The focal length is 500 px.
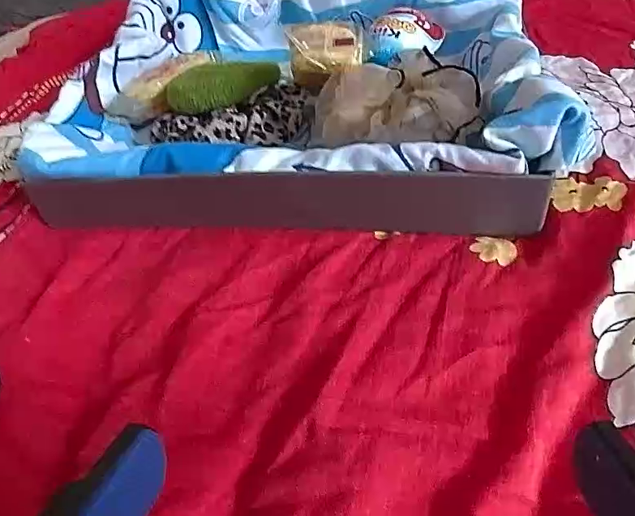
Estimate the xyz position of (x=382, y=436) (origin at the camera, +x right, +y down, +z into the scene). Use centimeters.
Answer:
(2.2, 6.4, 16.8)

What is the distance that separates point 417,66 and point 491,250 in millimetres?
109

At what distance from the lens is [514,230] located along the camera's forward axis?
0.22 metres

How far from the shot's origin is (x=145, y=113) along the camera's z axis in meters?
0.31

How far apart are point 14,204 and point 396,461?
30.1cm

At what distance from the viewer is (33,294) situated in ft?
0.82

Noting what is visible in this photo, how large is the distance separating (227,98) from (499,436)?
0.760 ft

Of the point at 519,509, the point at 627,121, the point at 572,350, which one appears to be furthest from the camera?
the point at 627,121

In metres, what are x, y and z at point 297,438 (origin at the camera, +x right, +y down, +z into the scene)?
(-0.008, 0.066, 0.174)

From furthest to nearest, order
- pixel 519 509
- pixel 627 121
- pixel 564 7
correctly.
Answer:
pixel 564 7
pixel 627 121
pixel 519 509

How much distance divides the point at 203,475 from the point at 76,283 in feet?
0.45

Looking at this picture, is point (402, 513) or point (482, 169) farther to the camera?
point (482, 169)

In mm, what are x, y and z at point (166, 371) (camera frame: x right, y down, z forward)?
(-66, 48, 204)

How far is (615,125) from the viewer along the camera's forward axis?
0.860 ft

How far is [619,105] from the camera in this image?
0.28m

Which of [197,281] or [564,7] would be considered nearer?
[197,281]

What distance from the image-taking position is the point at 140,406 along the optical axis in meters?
0.19

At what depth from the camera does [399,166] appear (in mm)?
214

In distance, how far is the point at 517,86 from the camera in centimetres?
21.2

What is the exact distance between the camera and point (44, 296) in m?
0.24

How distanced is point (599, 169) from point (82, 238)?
0.30 metres

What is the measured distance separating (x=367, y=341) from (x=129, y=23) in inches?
11.89
